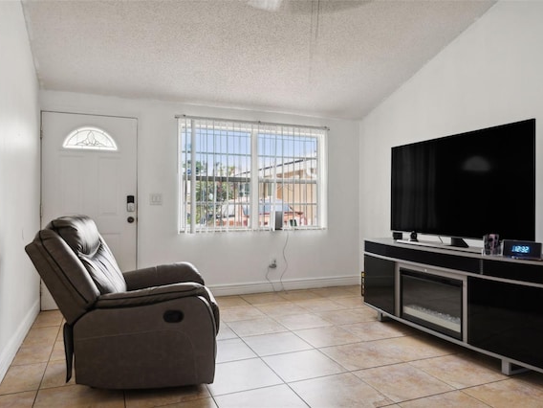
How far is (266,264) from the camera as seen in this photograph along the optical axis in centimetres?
494

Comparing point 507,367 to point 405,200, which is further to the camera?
point 405,200

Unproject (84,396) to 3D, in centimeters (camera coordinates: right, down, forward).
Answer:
(-104, 106, 226)

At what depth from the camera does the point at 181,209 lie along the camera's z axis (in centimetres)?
454

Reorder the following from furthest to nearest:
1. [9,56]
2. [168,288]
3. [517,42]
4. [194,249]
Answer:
[194,249]
[517,42]
[9,56]
[168,288]

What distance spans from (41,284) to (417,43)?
14.6 ft

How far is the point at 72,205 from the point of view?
4.13 meters

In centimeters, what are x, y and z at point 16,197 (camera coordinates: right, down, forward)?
(-185, -5, 296)

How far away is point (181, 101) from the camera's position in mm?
4540

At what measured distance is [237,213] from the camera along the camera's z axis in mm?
4779

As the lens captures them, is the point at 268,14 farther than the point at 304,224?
No

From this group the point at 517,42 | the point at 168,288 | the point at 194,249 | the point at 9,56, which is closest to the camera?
the point at 168,288

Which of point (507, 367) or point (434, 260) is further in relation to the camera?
point (434, 260)

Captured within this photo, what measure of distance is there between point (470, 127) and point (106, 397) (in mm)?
3604

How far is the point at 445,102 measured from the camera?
4.03m

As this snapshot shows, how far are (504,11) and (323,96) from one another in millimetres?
1933

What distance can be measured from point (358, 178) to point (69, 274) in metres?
4.02

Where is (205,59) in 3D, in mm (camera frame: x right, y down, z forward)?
(-634, -1375, 3885)

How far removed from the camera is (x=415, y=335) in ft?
11.0

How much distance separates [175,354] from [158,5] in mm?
2579

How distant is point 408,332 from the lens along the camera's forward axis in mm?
3414

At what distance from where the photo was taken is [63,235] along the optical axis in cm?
228

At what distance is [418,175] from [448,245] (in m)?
0.68
